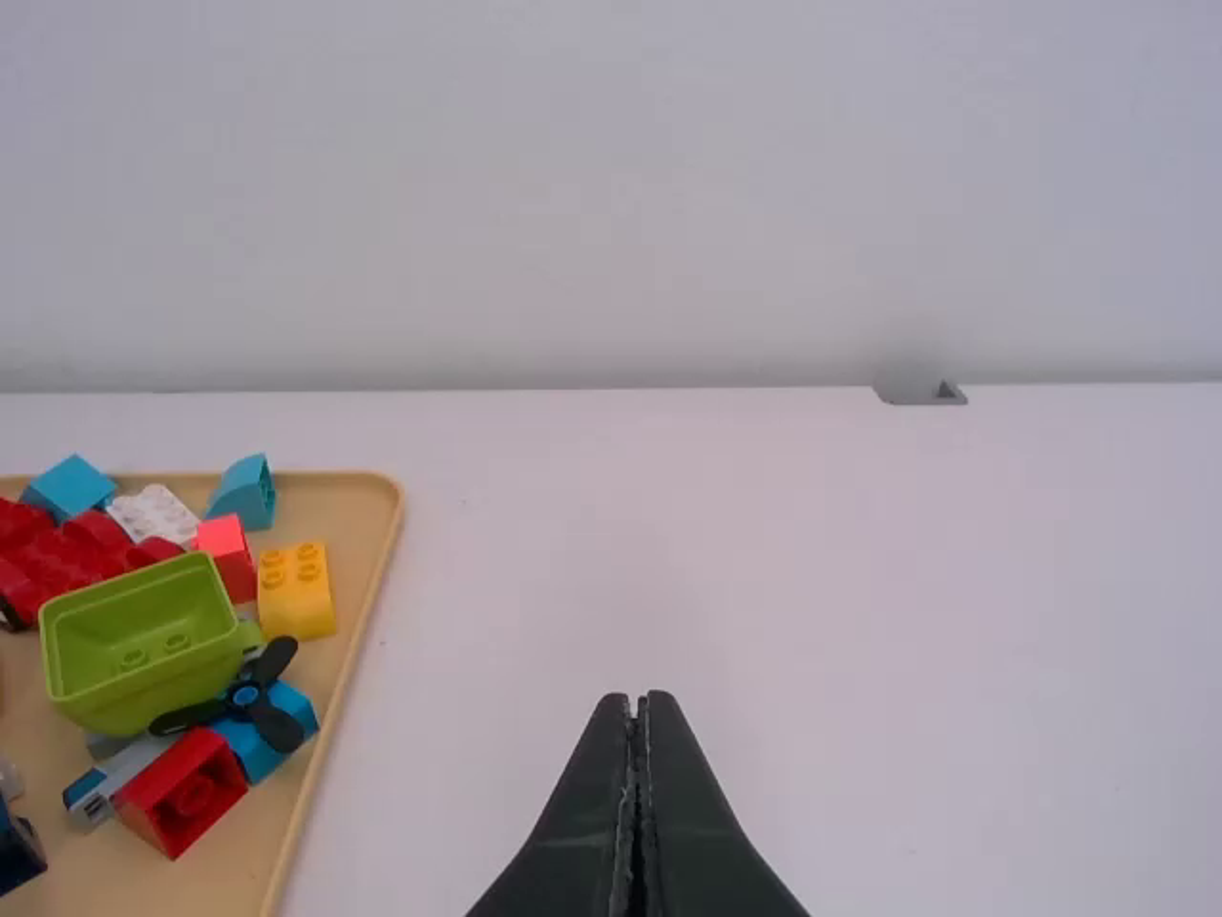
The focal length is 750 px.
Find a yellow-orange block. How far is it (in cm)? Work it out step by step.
Location: (294, 583)
Edges: (258, 598), (329, 587)
Size in pixels = √((329 - 258)² + (598 - 587)²) = 72 px
True size ≈ 3.2 cm
Depth = focal length × true size / size in pixels = 750 × 3.2 / 72 = 33.3 cm
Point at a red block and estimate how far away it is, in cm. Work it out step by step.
Location: (193, 784)
Edges: (155, 760), (213, 824)
Size in pixels = √((213 - 155)² + (824 - 760)²) = 86 px
True size ≈ 3.1 cm
Depth = focal length × true size / size in pixels = 750 × 3.1 / 86 = 27.0 cm
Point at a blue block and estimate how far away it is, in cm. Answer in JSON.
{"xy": [260, 759], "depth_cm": 28.3}
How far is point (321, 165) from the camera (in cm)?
50.3
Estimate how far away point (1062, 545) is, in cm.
41.5
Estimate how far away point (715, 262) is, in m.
0.55
